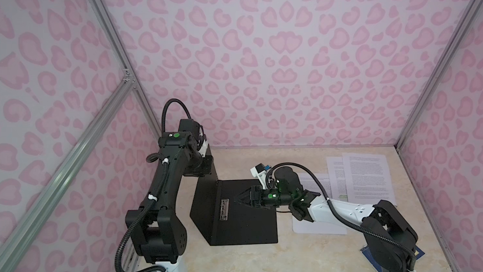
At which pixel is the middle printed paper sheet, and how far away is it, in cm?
(338, 186), 107.9 cm
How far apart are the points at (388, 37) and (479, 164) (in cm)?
53.8
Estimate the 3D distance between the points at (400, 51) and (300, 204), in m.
0.71
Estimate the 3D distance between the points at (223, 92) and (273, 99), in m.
0.21
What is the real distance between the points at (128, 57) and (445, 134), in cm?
124.8
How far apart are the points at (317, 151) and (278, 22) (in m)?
0.60
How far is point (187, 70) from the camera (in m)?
0.95
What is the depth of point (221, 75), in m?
0.97
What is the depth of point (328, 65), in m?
0.95
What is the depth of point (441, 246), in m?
0.95
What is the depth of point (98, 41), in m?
0.79
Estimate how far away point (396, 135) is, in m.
1.23
